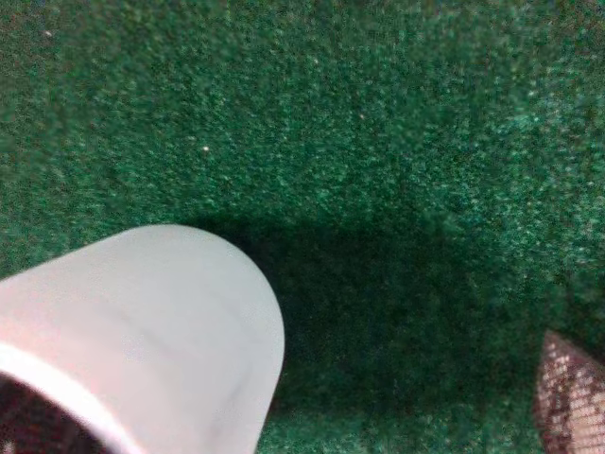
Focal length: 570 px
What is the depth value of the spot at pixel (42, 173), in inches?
Estimated at 7.3 in.
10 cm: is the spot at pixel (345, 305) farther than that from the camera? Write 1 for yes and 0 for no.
1
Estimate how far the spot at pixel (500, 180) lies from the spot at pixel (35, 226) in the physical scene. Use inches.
Around 5.8 in, point to point.
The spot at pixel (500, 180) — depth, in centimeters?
The depth is 16.9 cm.
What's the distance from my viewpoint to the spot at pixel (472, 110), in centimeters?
16.6 cm.
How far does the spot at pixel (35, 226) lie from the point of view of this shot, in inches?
About 7.4 in from the camera.
